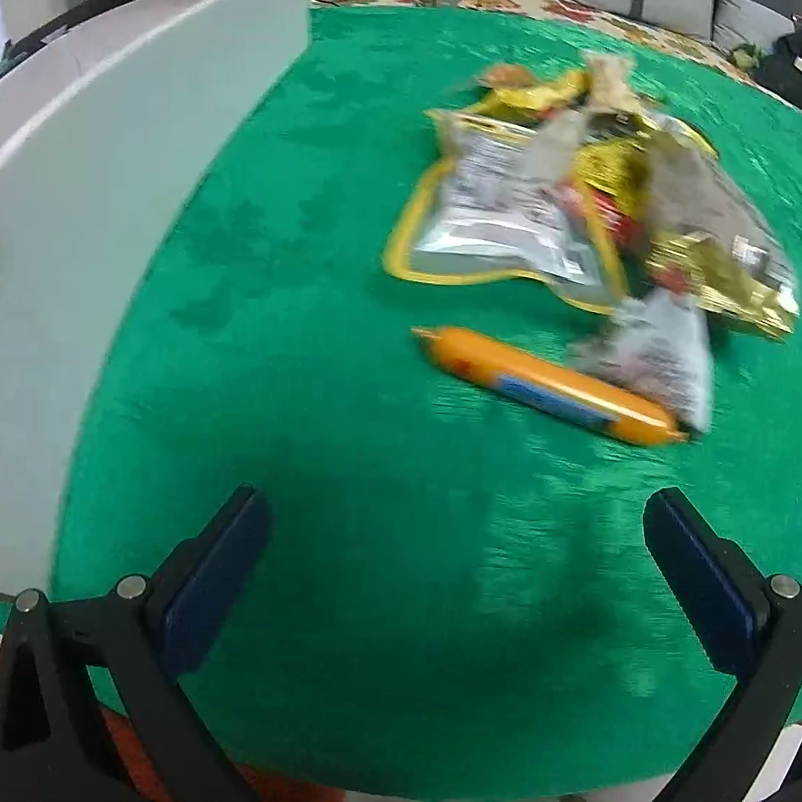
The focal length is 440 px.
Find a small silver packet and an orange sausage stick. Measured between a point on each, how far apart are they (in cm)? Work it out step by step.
Small silver packet: pixel (657, 353), depth ~ 14.2 cm
Orange sausage stick: pixel (550, 388), depth ~ 14.7 cm
Gap across the image ~ 4.0 cm
Depth gap = 14.7 - 14.2 = 0.5 cm
Distance = sqrt(gap across the image**2 + depth gap**2) = sqrt(4.0**2 + 0.5**2) = 4.0 cm
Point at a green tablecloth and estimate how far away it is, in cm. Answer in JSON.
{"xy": [321, 274], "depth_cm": 18.2}
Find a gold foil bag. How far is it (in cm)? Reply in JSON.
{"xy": [714, 231], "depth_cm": 14.9}
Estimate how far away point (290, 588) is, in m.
0.117
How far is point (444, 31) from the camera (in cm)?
39.1
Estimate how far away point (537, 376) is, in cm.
14.7
